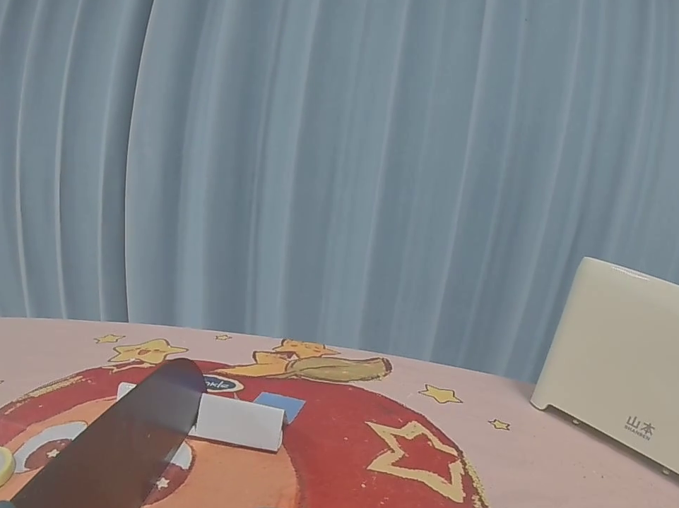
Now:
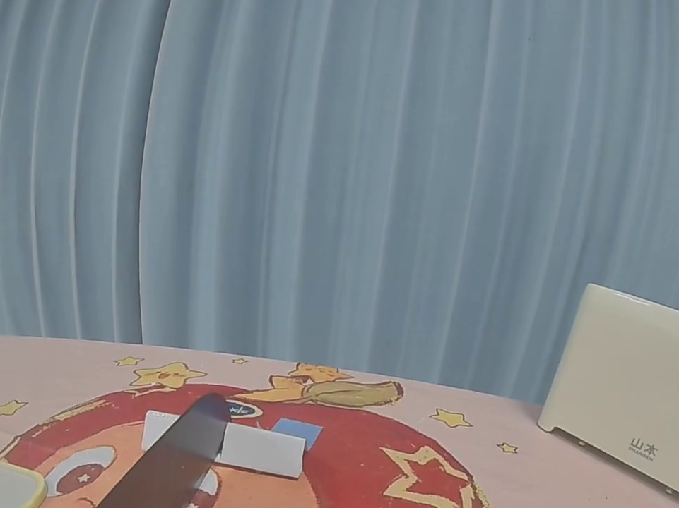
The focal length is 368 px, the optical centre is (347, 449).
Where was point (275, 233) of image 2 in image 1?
[263, 211]
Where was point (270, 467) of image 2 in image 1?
[248, 440]
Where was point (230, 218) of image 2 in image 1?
[218, 196]
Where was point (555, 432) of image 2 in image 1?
[549, 410]
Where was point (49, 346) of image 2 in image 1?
[30, 326]
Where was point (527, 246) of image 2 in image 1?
[521, 227]
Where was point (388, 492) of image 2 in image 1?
[372, 466]
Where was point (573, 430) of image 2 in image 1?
[567, 408]
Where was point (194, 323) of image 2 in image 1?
[181, 303]
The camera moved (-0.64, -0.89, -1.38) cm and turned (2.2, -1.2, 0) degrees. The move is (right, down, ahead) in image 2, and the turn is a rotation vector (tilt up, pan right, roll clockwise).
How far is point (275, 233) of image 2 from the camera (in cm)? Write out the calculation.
Match in image 1: (263, 211)
Lens distortion: too large to triangulate
Depth by eye ≈ 82.8 cm
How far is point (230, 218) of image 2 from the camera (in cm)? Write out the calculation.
Match in image 1: (218, 196)
Lens distortion: too large to triangulate
Depth by eye ≈ 80.3 cm
